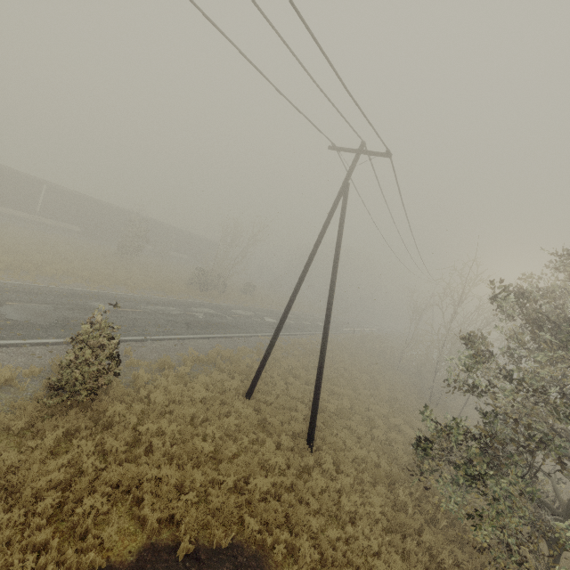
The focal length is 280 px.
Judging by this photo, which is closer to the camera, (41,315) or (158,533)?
(158,533)

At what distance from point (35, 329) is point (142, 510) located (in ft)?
31.6

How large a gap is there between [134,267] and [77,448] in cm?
2629

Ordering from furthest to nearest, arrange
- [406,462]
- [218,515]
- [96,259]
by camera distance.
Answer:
[96,259] > [406,462] > [218,515]

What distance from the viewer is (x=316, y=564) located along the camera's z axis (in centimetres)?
707

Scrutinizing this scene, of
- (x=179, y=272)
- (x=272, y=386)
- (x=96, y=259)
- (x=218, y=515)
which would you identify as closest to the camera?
(x=218, y=515)

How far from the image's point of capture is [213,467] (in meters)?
8.73

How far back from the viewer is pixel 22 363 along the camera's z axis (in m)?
9.98

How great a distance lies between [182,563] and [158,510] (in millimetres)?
1133

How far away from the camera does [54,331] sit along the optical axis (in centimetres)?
1238

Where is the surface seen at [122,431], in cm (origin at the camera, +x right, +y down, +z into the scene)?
(-493, 445, 865)

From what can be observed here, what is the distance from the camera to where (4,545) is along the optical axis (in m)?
5.32

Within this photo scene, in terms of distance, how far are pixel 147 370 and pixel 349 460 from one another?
9.24 meters

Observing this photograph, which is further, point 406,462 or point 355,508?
point 406,462

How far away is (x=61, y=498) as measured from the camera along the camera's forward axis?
631 centimetres

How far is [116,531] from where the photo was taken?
6.23 m

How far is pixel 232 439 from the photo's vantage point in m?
10.5

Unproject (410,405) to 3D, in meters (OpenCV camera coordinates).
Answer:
(9.00, 8.68, 20.50)

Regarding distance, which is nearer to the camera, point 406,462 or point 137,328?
point 406,462

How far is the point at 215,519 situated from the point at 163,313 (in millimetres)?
14612

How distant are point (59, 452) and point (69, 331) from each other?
6931mm

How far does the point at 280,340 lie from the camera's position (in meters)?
24.6

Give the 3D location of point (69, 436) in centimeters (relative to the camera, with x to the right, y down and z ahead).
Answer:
(-610, 431, 809)
